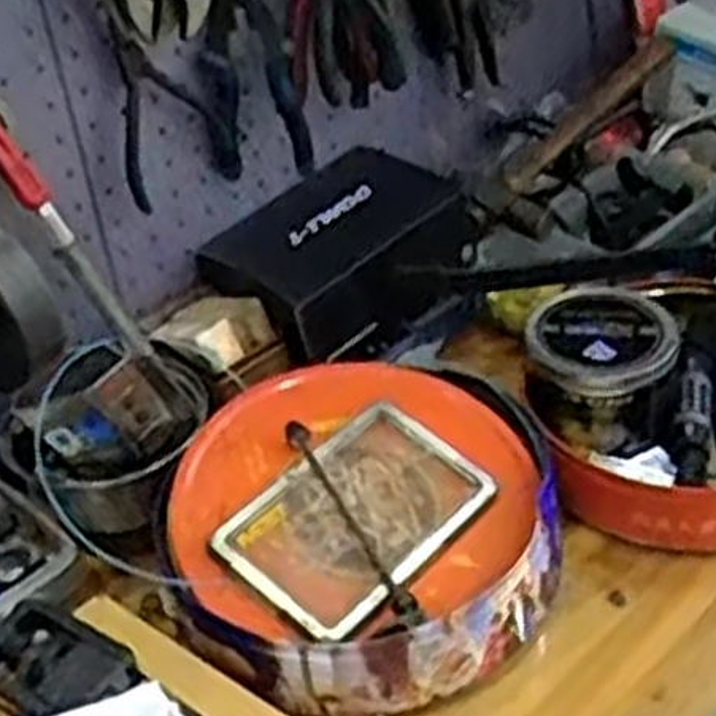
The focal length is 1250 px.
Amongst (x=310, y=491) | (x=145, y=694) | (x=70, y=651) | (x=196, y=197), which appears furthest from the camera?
(x=196, y=197)

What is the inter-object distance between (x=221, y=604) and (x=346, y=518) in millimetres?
114

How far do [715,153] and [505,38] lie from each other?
251mm

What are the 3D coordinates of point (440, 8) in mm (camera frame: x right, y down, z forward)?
(77, -324, 1155)

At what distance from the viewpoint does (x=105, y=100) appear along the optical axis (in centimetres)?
98.8

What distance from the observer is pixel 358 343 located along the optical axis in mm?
1088

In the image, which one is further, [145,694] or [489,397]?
[489,397]

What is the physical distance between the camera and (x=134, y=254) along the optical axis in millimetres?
1073

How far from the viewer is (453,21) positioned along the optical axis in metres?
1.173

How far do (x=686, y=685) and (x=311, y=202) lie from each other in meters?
0.515

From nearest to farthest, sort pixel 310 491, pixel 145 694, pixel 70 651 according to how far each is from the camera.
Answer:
pixel 145 694
pixel 70 651
pixel 310 491

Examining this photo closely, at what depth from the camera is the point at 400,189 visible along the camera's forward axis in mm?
1134

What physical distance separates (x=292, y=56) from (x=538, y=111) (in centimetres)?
39.2

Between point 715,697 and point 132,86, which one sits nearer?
point 715,697

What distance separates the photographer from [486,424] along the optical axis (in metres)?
0.987

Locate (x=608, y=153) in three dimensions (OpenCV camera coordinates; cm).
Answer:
(27.0, -22.1, 133.3)

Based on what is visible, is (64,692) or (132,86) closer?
(64,692)

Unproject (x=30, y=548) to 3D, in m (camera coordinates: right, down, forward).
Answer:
(-0.260, 0.151, 1.013)

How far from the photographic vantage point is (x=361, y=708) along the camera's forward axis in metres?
0.854

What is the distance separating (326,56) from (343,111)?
5.7 cm

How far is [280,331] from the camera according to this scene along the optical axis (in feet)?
3.502

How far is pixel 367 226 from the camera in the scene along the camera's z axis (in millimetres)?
1125

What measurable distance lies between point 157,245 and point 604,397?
40.0cm
